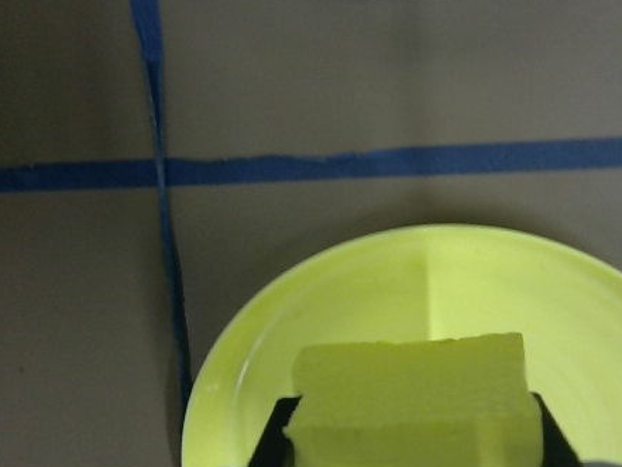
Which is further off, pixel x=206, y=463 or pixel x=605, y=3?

Pixel x=206, y=463.

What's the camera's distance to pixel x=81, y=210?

~10.1 inches.

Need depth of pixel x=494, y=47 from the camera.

~8.3 inches.

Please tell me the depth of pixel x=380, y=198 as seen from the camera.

~9.2 inches.

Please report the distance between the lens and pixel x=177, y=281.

~10.1 inches.

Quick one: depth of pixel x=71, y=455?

~11.2 inches.

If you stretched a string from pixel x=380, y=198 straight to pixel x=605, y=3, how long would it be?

~3.9 inches.

